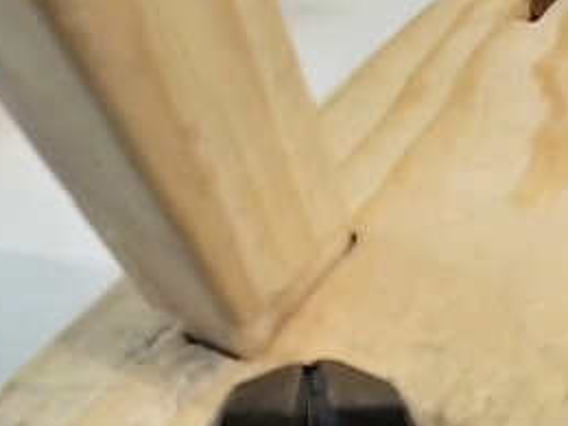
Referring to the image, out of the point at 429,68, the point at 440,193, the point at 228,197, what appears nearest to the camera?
the point at 228,197

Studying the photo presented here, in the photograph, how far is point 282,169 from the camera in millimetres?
107

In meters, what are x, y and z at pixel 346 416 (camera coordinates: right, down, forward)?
(0.007, 0.023, 0.072)

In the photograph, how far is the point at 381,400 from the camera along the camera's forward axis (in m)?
0.075

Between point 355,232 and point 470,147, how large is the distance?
0.038 meters

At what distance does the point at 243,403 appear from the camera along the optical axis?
0.075 meters

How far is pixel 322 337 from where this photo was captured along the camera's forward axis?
105 millimetres

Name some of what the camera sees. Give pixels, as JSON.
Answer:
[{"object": "slotted-in leg", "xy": [110, 49]}]

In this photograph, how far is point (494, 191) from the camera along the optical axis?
134 millimetres

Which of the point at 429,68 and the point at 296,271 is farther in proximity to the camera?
the point at 429,68

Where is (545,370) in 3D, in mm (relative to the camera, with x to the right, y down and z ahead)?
(40, 23, 97)

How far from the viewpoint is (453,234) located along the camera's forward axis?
12.3cm

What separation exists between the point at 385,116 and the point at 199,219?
0.075 m

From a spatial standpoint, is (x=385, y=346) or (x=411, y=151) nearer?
(x=385, y=346)

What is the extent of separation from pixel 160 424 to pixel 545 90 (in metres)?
0.119

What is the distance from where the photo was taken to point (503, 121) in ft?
0.503

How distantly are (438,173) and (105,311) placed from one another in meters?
0.071

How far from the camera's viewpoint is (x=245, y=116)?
0.100 m
